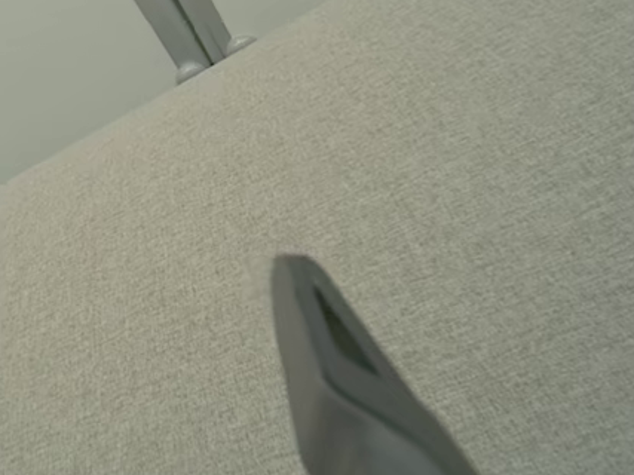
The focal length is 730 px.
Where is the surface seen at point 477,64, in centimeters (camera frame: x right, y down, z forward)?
(7.0, -7.9, 36.3)

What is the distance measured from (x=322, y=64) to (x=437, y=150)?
125 millimetres

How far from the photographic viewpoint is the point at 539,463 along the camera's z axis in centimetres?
22.7

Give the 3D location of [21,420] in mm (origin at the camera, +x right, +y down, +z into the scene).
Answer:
(-126, 82, 302)

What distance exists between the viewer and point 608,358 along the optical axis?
0.24m

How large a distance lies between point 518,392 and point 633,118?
12.0cm

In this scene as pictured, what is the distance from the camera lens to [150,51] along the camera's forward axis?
84.4 centimetres

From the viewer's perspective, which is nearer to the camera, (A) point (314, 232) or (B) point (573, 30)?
(A) point (314, 232)

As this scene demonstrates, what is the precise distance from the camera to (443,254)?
0.941 feet

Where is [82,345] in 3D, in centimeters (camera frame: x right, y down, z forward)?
(-10.4, 5.0, 32.3)

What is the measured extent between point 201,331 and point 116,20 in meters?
0.61

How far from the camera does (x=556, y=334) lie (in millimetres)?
251

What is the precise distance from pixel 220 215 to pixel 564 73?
15.4 centimetres

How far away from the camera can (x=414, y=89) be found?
367mm

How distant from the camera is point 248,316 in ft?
0.98

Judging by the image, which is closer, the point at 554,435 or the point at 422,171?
the point at 554,435

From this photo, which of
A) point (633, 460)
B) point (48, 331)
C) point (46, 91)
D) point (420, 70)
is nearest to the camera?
point (633, 460)

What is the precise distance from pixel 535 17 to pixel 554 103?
7.0cm

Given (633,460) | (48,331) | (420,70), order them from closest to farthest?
(633,460) < (48,331) < (420,70)

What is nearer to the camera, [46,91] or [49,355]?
[49,355]

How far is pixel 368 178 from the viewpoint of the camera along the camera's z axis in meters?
0.33

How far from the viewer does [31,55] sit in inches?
31.84

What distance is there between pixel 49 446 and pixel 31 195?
0.23 metres
